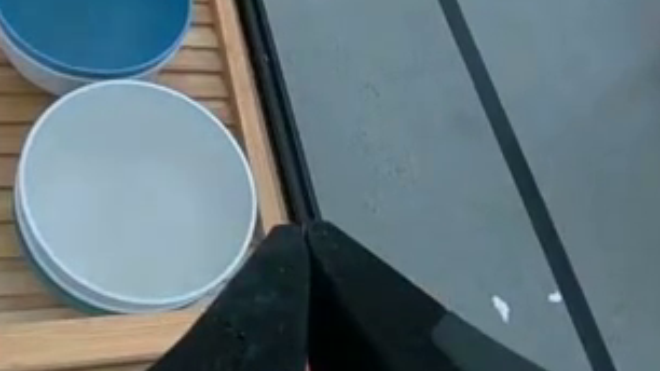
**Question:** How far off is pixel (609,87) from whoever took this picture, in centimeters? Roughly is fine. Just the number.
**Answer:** 227

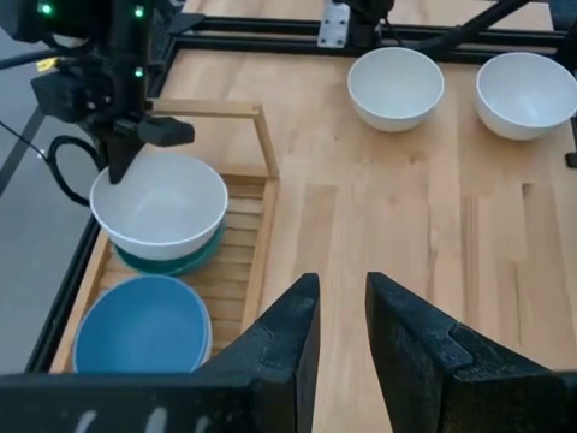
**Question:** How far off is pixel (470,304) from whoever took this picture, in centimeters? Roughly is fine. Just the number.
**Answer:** 50

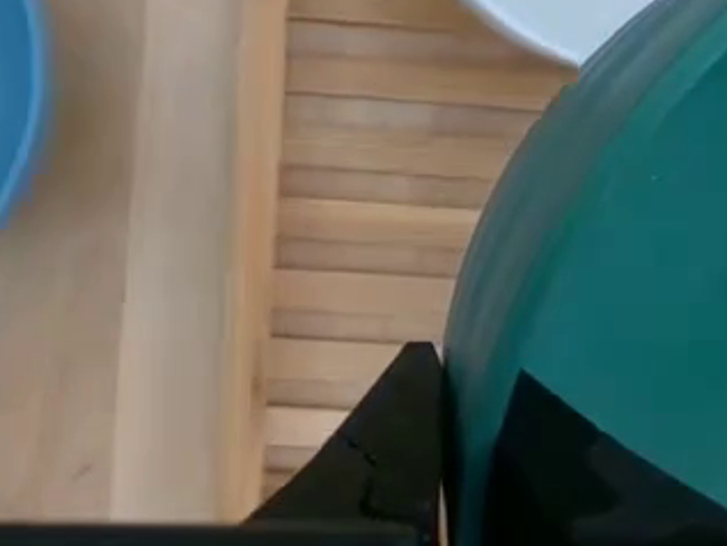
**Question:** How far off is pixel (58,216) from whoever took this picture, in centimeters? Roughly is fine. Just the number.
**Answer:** 27

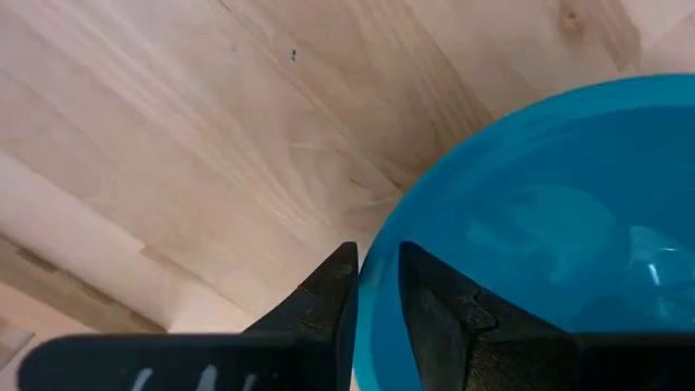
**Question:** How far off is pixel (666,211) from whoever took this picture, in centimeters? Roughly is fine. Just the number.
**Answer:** 12

